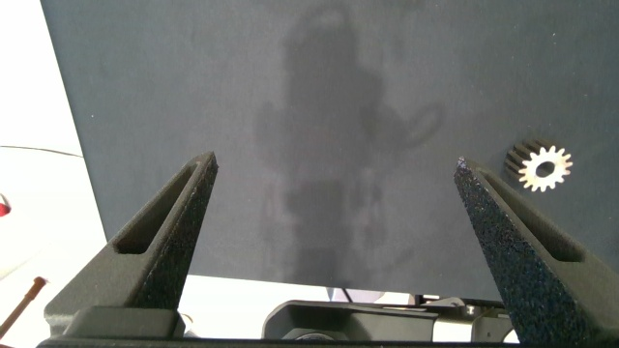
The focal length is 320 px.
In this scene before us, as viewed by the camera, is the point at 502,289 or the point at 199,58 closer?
the point at 502,289

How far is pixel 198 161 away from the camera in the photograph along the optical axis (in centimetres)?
11.3

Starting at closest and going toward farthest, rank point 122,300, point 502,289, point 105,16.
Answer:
point 122,300 → point 502,289 → point 105,16

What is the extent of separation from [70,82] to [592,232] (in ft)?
1.722

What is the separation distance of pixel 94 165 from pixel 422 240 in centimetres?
34.8

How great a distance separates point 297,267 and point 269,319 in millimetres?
129

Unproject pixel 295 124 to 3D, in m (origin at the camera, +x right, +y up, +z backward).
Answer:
(-0.013, 0.045, -0.289)

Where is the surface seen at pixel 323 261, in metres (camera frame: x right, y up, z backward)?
(0.016, -0.098, -0.350)

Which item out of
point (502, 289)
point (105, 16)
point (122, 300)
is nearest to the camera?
point (122, 300)

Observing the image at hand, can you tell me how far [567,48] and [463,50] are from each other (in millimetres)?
81

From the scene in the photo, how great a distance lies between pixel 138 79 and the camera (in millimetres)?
280

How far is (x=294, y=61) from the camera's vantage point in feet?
0.874

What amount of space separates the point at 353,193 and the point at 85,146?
27.1 cm

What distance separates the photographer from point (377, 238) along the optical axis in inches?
13.13

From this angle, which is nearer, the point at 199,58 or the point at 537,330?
the point at 537,330

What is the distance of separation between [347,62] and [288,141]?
0.088 m

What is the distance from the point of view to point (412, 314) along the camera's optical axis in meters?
0.433

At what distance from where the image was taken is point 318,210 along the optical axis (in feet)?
1.063

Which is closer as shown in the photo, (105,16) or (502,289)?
(502,289)

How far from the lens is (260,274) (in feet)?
1.191

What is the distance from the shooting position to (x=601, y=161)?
11.19 inches

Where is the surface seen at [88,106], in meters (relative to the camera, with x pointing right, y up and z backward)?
(-0.208, 0.063, -0.293)

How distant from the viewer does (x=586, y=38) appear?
0.247 meters
